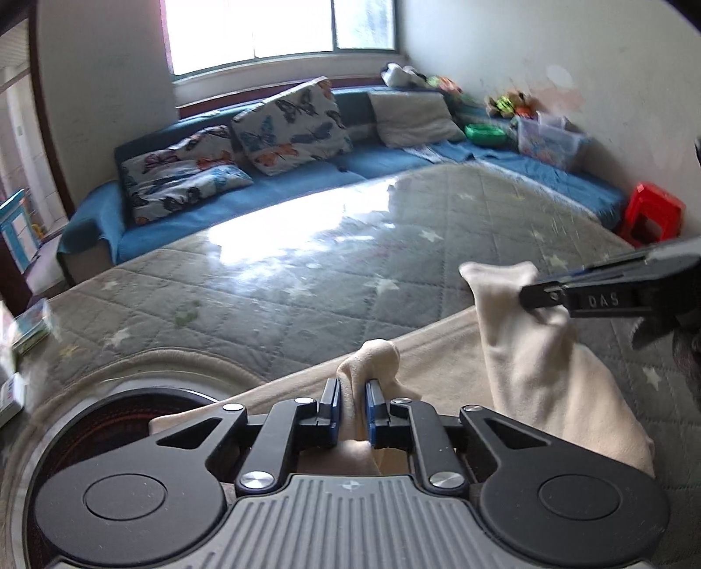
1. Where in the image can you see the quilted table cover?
x=307, y=280
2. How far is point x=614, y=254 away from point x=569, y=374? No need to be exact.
26 centimeters
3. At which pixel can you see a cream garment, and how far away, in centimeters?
x=547, y=381, 19 centimeters
